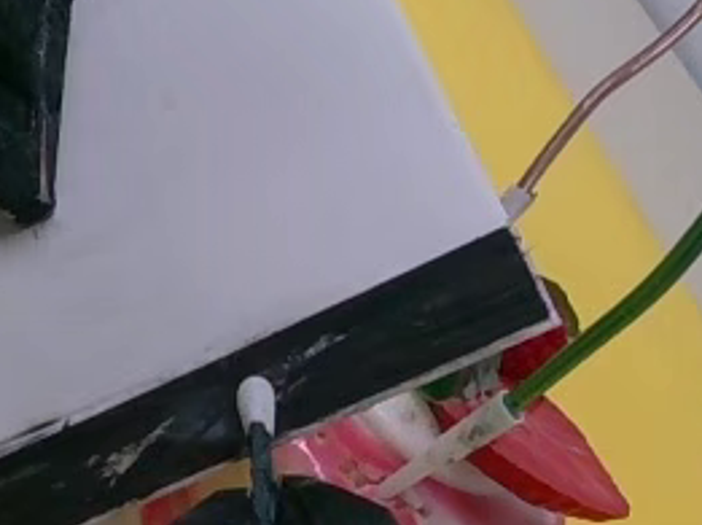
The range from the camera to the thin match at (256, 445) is 10.0 cm.
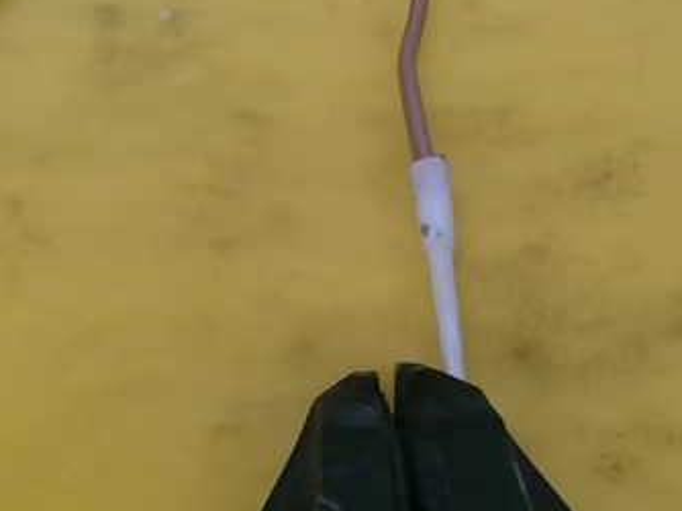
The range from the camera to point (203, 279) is 11.0 cm.
